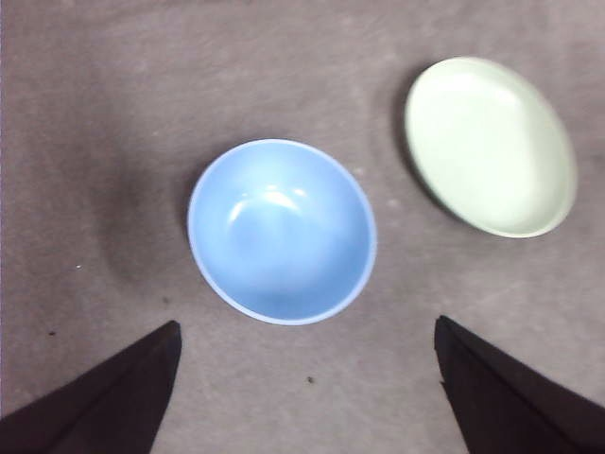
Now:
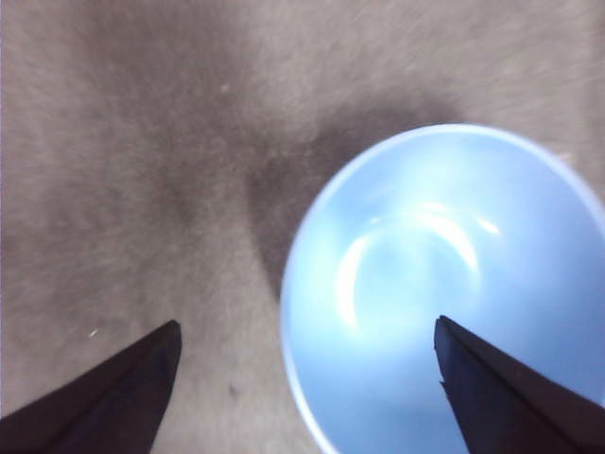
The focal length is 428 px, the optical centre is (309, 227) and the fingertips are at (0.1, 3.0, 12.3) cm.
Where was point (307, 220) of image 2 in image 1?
[194, 196]
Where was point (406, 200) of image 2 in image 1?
[256, 184]
